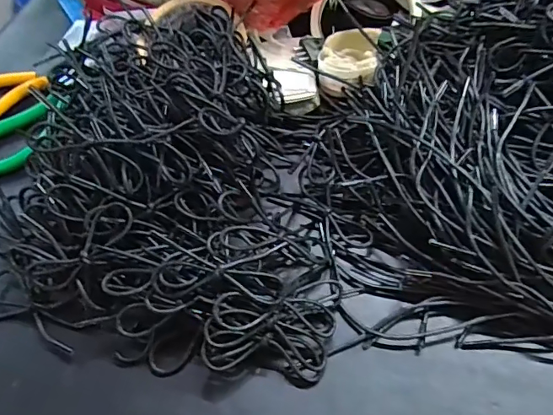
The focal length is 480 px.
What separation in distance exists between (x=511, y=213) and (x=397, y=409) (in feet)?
0.420

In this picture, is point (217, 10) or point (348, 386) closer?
point (348, 386)

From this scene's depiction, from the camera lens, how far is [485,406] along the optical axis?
0.846 feet

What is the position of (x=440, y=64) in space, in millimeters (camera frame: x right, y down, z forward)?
(119, -104, 349)

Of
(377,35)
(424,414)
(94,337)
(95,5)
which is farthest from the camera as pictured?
(95,5)

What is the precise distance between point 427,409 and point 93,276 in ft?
0.671

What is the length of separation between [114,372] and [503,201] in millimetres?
247

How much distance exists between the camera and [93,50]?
385 mm

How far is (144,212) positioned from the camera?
0.289 meters

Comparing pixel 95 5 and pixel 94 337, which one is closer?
pixel 94 337

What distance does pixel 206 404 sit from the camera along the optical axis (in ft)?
0.862

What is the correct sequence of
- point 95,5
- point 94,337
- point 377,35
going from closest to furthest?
point 94,337 < point 377,35 < point 95,5

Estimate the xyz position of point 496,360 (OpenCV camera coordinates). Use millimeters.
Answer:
(126, 87, 274)

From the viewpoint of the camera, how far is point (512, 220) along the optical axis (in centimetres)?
27.6

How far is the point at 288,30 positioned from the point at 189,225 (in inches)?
7.72

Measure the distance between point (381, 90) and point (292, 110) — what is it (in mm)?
69

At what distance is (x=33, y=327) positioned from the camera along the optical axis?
0.290m

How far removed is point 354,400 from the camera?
0.261 meters

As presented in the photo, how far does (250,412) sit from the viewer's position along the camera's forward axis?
10.22 inches

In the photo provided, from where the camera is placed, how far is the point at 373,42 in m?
0.372

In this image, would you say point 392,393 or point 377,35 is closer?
point 392,393

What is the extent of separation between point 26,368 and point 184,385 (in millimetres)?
95

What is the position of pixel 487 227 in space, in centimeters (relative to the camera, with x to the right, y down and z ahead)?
(12.2, 1.1, 27.7)
